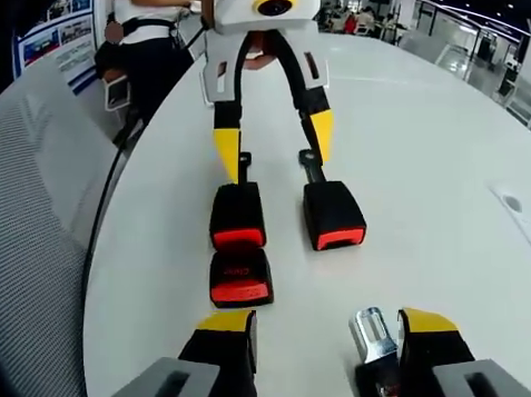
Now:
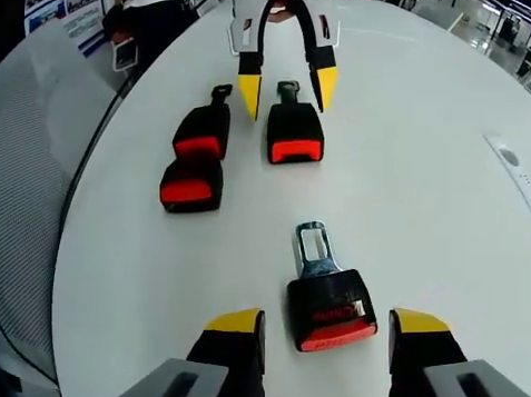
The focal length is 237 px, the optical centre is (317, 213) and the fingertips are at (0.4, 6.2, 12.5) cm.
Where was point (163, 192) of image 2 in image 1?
[214, 292]
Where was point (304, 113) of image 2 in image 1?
[340, 194]
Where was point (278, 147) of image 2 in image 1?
[323, 236]
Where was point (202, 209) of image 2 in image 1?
[256, 304]
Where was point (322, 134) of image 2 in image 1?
[362, 217]
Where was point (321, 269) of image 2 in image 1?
[381, 349]
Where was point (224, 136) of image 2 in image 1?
[262, 223]
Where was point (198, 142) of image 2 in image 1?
[240, 234]
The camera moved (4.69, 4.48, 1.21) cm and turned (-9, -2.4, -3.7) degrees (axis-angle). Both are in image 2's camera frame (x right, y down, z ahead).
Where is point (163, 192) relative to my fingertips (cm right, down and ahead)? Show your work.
Match in image 1: (214, 292)
Lens distortion: too large to triangulate
Estimated depth ≈ 15.5 cm
Right of the camera ≈ -12.0 cm
Down from the camera ≈ -1.6 cm
Offset = (right, down, depth) - fingertips = (-12.0, -1.6, 15.5) - (0.4, 6.2, 12.5) = (-12.4, -7.8, 3.0) cm
Would the fingertips close on that exact spot? no
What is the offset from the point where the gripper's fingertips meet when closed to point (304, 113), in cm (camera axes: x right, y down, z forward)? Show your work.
Match in image 1: (340, 194)
Lens distortion: small
With the camera's turn undone = (340, 194) rotated by (9, 2.4, 3.7) degrees = (353, 157)
Disparity in x = 353 - 304 = 49 px
Pixels from centre = 353 - 317 = 36 px
Depth = (focal length · move right - pixels from centre · move ahead) / disparity = (237 · 4.69 - 36 · 1.21) / 49 = (1111.53 - 43.56) / 49 = 1067.97 / 49 = 21.8 cm
Right of the camera ≈ -1.3 cm
Down from the camera ≈ -9.8 cm
Offset = (right, down, depth) - fingertips = (-1.3, -9.8, 21.8) - (0.4, 6.2, 12.5) = (-1.7, -16.0, 9.3) cm
Would the fingertips close on that exact spot? no
